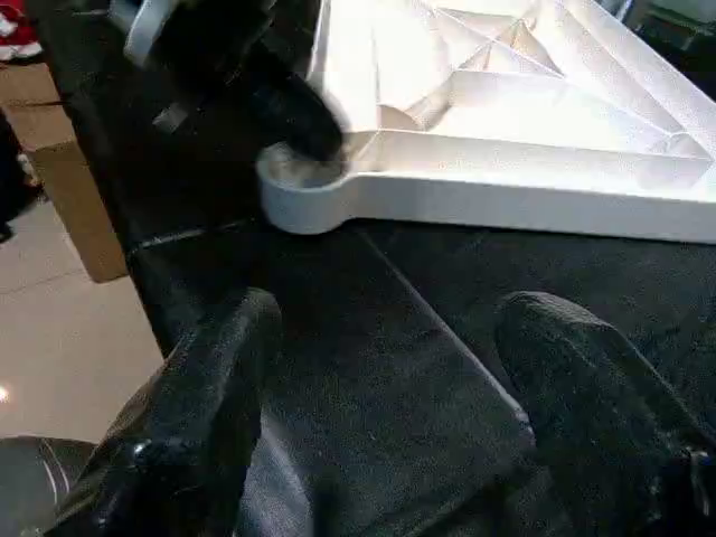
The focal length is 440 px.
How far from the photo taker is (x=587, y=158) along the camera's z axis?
273mm

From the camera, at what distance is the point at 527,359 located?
0.087 metres

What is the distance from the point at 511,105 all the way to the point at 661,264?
0.168 m

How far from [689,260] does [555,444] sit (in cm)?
26.2

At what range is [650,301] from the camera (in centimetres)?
24.3

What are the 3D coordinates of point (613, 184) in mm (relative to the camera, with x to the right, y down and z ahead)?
(163, -57, 281)

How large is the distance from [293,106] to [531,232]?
0.529ft

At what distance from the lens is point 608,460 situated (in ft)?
0.213

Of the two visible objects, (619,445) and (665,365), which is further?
(665,365)

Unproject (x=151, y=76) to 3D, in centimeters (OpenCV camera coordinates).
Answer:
(-16.4, -15.6, 34.9)

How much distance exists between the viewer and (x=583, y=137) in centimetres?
33.3

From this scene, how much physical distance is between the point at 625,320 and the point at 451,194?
11.5cm

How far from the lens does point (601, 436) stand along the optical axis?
67 mm

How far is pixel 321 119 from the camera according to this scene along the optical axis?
24.2 cm

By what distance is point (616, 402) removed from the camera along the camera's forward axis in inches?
2.58

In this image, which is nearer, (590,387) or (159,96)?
(590,387)

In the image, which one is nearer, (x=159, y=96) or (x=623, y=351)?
(x=623, y=351)
